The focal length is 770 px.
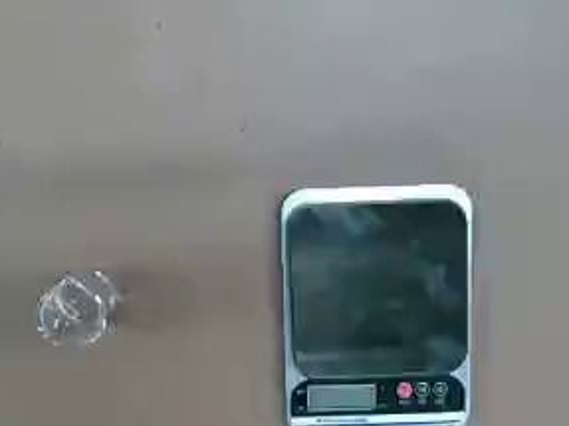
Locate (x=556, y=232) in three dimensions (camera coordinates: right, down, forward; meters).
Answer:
(0.216, 0.015, 0.614)

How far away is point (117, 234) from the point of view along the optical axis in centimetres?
60.5

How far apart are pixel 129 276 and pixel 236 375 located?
118mm

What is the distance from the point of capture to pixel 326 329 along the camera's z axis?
1.961 ft

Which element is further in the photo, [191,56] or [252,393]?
[252,393]

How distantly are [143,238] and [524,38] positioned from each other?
334 mm

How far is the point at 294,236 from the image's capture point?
1.914 ft

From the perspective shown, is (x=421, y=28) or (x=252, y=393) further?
(x=252, y=393)

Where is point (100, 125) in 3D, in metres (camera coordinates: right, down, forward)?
(-0.142, -0.068, 0.589)

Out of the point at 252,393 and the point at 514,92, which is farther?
the point at 252,393

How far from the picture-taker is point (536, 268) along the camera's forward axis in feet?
2.03

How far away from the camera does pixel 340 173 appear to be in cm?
60.1

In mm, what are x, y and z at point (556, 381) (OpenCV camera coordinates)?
(223, 138, 636)

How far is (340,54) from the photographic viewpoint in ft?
1.92

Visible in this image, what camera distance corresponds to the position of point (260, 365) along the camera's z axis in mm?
628

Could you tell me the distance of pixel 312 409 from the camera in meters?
0.62

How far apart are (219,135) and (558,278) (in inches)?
11.59

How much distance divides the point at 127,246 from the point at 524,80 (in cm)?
33.6

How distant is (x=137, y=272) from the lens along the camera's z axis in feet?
2.01

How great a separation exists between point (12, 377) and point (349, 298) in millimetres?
280

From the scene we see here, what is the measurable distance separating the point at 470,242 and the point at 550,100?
0.13 metres
